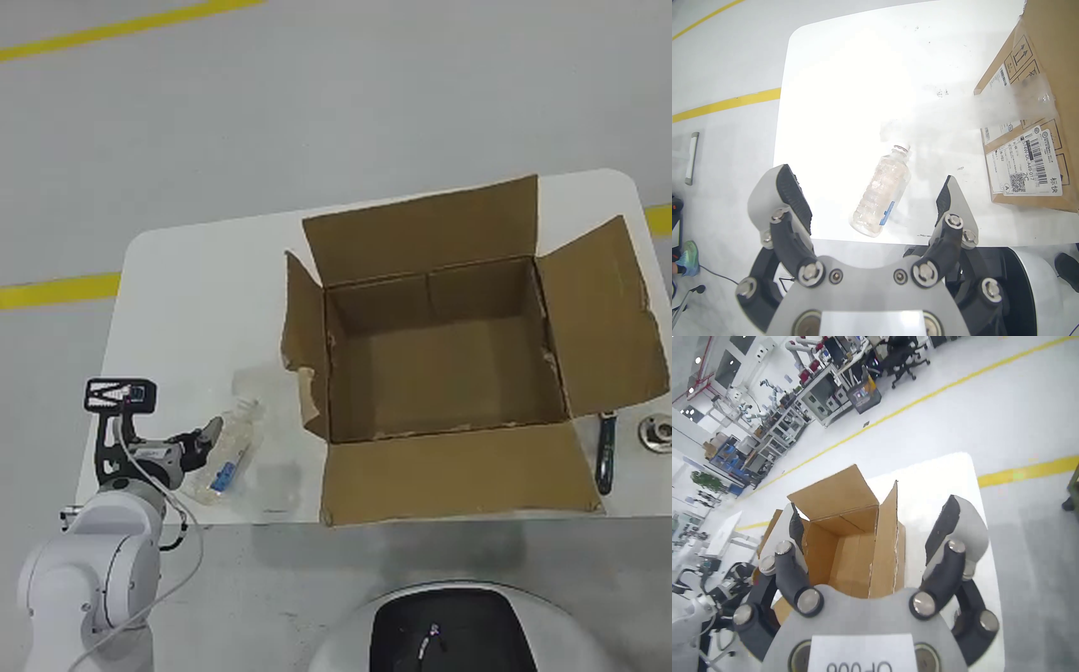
what is distance of the bottle at x=883, y=194 to the camera
Tell me briefly.

About 27.0 centimeters.

what is distance of point x=714, y=248 to the camera
Tell me briefly.

About 109.3 centimeters.

what is distance of point x=881, y=149 to the camera
Tell me briefly.

About 33.2 centimeters.

